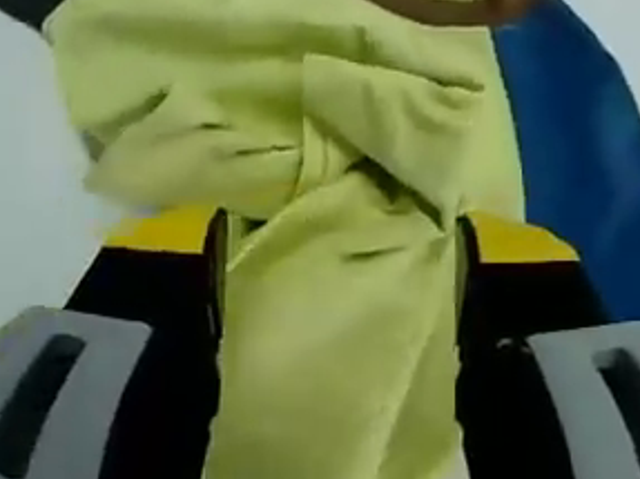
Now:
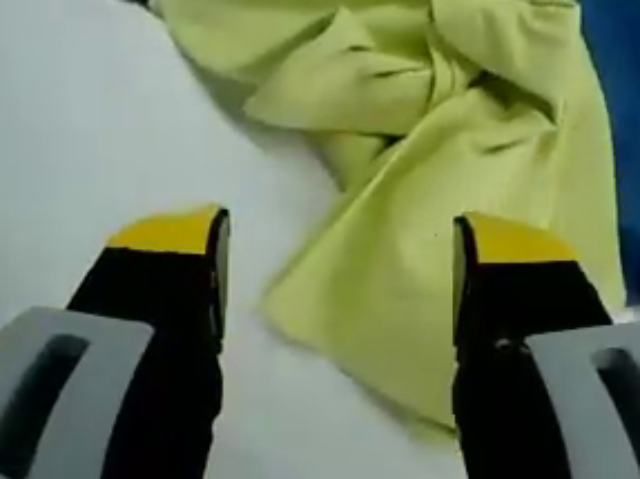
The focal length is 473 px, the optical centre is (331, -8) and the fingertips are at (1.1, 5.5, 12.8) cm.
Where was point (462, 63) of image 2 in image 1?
[339, 143]
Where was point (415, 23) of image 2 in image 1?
[293, 88]
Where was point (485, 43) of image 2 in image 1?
[364, 124]
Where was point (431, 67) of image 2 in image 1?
[300, 147]
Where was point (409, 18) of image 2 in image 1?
[287, 81]
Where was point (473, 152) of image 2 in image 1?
[336, 258]
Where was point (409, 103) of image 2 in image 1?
[273, 185]
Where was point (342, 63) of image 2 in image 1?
[188, 142]
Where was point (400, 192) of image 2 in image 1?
[253, 294]
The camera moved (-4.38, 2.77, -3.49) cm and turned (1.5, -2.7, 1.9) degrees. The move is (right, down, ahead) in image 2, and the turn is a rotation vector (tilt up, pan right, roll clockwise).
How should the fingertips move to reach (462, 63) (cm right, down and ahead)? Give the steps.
In image 1: (339, 143)
Lens distortion: small
With the camera's turn undone = (339, 143) rotated by (-1.5, 2.7, -1.9) degrees = (367, 156)
Disparity in x = 367 − 462 = -95 px
Pixels from centre = 367 − 331 = 36 px
Depth = (focal length × move right − pixels from centre × move ahead) / disparity = (473 × (-4.38) − 36 × (-3.49)) / (-95) = (-2071.74 − (-125.64)) / (-95) = -1946.1 / (-95) = 20.5 cm
Right of the camera ≈ 5.8 cm
Down from the camera ≈ 3.2 cm
Offset = (right, down, depth) − fingertips = (5.8, 3.2, 20.5) − (1.1, 5.5, 12.8) = (4.7, -2.3, 7.7) cm
If I closed now, would that point be between the fingertips? no
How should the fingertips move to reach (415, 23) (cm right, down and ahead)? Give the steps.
In image 1: (293, 88)
Lens distortion: small
With the camera's turn undone = (293, 88) rotated by (-1.5, 2.7, -1.9) degrees = (319, 102)
Disparity in x = 319 − 415 = -96 px
Pixels from centre = 319 − 331 = -12 px
Depth = (focal length × move right − pixels from centre × move ahead) / disparity = (473 × (-4.38) − (-12) × (-3.49)) / (-96) = (-2071.74 − 41.88) / (-96) = -2113.62 / (-96) = 22.0 cm
Right of the camera = (x − centre x) × depth / focal length = (415 − 331) × 22.0 / 473 = 3.9 cm
Down from the camera = (y − centre y) × depth / focal length = (23 − (-8)) × 22.0 / 473 = 1.4 cm
Offset = (right, down, depth) − fingertips = (3.9, 1.4, 22.0) − (1.1, 5.5, 12.8) = (2.8, -4.1, 9.2) cm
If I closed now, would that point be between the fingertips? no
